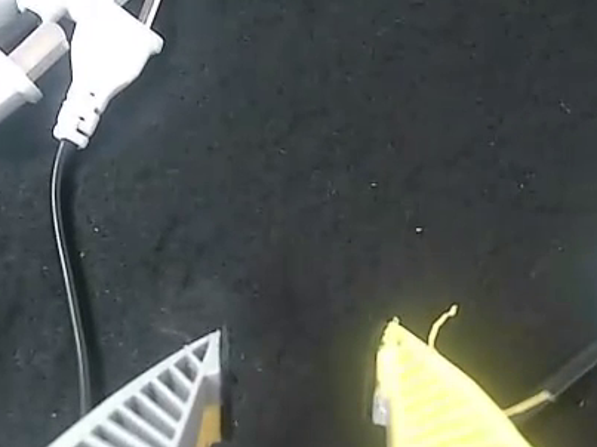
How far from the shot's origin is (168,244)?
17.3cm

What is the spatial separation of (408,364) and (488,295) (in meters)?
0.07

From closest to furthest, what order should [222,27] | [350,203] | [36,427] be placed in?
[36,427] < [350,203] < [222,27]

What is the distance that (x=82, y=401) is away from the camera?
15.4 centimetres

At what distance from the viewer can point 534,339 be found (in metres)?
0.16

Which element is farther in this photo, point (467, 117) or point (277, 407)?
point (467, 117)

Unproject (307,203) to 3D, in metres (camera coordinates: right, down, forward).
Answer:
(0.002, -0.005, 0.179)

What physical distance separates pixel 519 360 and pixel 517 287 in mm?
19

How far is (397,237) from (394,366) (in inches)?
2.63

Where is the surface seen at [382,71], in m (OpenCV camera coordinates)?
(0.025, -0.044, 0.199)

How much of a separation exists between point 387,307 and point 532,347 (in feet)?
0.12

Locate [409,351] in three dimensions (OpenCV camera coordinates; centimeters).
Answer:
(1.9, 2.2, 11.5)

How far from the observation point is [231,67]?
0.650 feet

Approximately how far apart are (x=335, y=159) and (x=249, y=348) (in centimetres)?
5.8

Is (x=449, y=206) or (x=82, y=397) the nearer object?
(x=82, y=397)

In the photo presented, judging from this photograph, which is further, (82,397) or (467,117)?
(467,117)

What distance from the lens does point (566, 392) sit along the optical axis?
15.8cm

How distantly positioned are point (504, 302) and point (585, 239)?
1.16 inches

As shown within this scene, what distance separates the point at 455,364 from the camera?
16.0cm

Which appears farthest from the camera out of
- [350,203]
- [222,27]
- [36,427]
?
[222,27]

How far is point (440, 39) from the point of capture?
0.673 feet

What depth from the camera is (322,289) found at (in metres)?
0.17

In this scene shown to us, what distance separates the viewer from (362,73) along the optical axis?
19.9 centimetres
